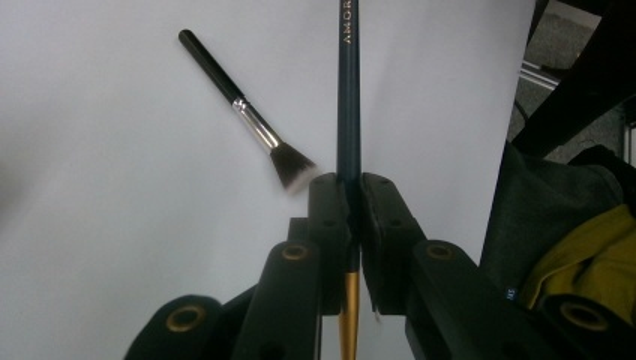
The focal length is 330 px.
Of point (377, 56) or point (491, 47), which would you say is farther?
point (491, 47)

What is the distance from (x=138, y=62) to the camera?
23.5 cm

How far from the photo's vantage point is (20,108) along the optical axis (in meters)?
0.211

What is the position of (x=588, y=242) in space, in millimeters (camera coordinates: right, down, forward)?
(237, 55, 280)

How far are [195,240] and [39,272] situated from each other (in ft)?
0.279

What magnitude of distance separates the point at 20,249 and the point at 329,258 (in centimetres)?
20.7

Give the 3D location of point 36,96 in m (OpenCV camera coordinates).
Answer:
(-0.187, -0.055, 0.215)

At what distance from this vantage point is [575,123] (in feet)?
1.305

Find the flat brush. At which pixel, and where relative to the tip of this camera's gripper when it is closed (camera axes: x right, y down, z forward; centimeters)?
[248, 122], offset (-5.8, -4.6, 11.2)

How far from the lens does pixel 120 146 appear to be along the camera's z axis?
213 millimetres

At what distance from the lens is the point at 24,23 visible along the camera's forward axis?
9.13 inches

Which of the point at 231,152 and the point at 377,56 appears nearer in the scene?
the point at 231,152

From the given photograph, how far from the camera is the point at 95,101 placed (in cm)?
22.0

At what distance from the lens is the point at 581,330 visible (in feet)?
0.168

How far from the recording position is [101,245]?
0.191 m

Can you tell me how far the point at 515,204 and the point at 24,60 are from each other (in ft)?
1.365

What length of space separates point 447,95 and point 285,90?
0.133 meters

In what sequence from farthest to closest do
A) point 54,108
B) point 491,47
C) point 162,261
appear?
point 491,47 → point 54,108 → point 162,261
